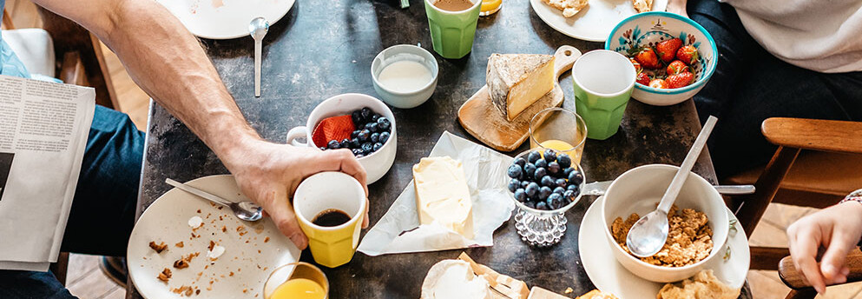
is the patterned bowl of strawberries at (x=665, y=56) more distant from the lens than the spoon on plate at (x=657, y=219)
True or false? True.
More than 90 inches between the camera and the glass bowl of blueberries at (x=543, y=194)? True or false? False.
what is distance of the crumpled paper to the camera 41.9 inches.
